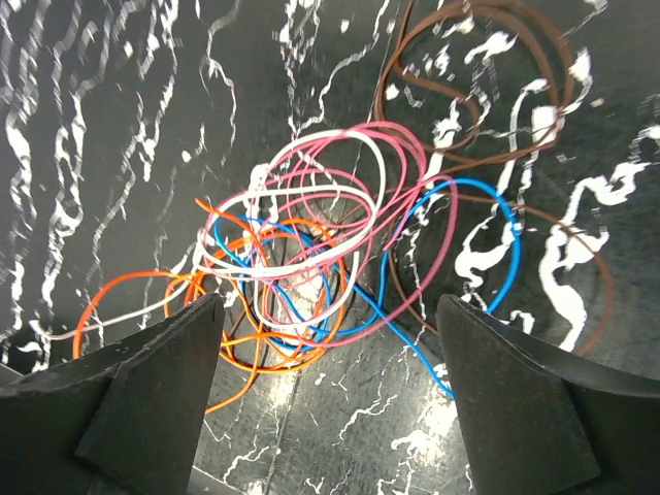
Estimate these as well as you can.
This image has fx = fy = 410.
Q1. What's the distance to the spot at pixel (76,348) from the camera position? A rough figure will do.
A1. I'd say 29 centimetres.

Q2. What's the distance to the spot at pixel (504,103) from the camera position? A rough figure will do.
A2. I'd say 20 centimetres.

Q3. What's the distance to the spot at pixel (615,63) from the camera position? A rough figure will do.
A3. I'd say 19 centimetres.

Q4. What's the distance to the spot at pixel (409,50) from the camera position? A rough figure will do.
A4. I'd say 22 centimetres.

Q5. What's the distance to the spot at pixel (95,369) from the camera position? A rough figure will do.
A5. I'd say 8 centimetres.

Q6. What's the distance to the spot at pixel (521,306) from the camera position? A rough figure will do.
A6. I'd say 20 centimetres.

